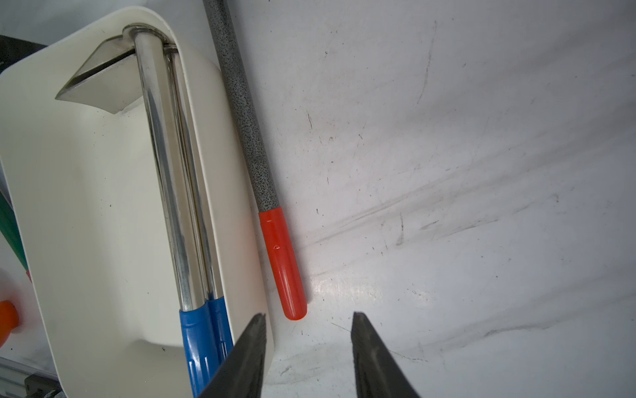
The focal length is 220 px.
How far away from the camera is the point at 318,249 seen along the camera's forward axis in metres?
0.237

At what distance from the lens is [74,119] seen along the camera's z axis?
286 millimetres

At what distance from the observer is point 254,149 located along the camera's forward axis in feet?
0.711

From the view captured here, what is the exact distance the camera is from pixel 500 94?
0.593ft

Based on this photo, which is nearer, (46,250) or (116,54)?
(116,54)

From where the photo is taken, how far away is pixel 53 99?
0.832ft

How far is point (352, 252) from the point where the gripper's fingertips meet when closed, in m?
0.140

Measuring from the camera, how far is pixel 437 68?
0.190 meters

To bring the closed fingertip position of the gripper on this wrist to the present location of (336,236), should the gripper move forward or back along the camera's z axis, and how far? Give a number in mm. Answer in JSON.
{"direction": "forward", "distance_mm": 135}

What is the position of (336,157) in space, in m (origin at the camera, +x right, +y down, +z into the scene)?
(0.026, -0.038, 0.220)

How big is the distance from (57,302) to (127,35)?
298 millimetres

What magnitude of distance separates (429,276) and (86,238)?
1.402 feet

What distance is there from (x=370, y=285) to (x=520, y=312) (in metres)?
0.129

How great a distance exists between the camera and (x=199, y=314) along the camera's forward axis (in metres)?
0.208

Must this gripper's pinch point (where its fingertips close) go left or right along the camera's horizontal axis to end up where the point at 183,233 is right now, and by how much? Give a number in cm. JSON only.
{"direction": "left", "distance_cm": 11.8}

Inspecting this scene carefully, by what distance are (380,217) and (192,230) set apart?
0.180 meters

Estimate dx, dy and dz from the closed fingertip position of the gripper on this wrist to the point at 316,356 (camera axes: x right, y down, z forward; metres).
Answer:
(0.007, 0.117, 0.159)

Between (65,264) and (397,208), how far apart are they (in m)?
0.404

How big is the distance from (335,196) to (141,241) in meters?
0.262

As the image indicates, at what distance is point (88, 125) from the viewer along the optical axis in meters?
0.292

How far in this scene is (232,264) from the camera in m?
0.192

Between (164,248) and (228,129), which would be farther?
(164,248)

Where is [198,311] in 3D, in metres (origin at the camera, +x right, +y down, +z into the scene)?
(-0.104, 0.098, 0.208)

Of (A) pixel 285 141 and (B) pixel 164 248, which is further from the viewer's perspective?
(B) pixel 164 248

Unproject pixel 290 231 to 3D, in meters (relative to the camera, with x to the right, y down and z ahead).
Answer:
(-0.021, 0.033, 0.242)
